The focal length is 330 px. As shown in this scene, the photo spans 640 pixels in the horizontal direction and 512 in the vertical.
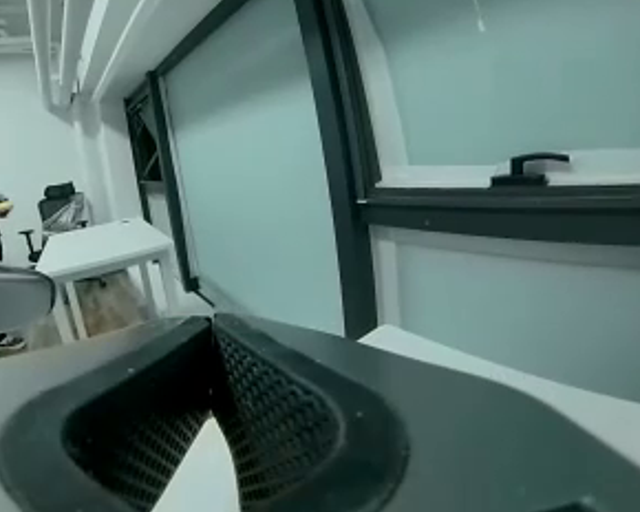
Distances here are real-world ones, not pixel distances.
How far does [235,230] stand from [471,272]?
4.318 ft

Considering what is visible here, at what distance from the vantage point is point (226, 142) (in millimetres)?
1658

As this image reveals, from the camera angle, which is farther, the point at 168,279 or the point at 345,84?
the point at 168,279

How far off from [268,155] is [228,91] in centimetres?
43.6

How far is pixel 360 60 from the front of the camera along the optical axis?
89.6 cm

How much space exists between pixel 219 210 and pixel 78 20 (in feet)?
4.75

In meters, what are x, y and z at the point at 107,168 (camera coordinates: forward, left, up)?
(2.794, 2.109, 0.802)

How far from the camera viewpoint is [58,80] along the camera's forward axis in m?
2.22

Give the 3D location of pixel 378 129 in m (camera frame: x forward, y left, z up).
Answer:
(0.971, -0.187, 0.365)

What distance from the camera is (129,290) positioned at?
288.1 centimetres

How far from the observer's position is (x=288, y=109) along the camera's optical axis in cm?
123.0

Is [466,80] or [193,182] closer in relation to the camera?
[466,80]

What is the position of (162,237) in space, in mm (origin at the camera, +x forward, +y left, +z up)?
(1525, 762, 67)

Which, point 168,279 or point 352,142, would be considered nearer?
point 352,142

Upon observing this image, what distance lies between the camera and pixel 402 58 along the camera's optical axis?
0.82m

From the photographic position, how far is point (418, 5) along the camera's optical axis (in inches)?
28.43

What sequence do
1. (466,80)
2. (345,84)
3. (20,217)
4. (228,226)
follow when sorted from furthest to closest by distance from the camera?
(20,217) → (228,226) → (345,84) → (466,80)

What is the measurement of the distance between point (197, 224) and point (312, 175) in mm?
1353

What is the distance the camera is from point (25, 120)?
277.8 cm

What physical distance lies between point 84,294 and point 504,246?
330.9cm

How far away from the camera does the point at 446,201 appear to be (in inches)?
33.33

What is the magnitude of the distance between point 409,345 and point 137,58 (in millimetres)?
2141

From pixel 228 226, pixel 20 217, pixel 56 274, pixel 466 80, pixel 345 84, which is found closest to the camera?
pixel 466 80
